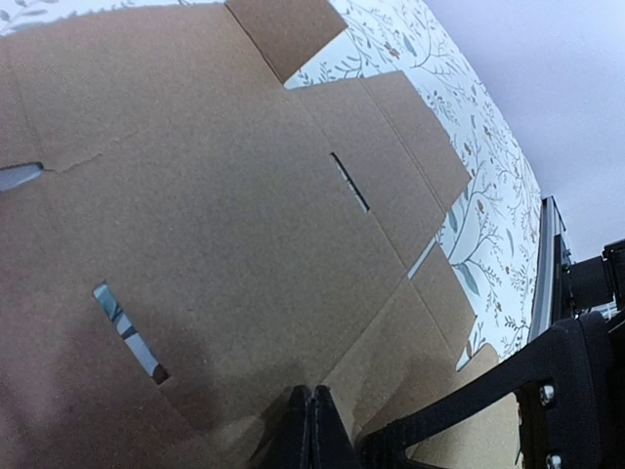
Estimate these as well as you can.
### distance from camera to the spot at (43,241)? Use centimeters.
Estimated at 6.7 cm.

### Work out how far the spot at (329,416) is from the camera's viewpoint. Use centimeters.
It's 7.4 cm away.

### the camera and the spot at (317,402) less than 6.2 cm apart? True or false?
False

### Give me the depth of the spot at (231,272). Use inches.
3.9 in or so.

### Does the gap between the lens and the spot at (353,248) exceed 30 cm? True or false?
False

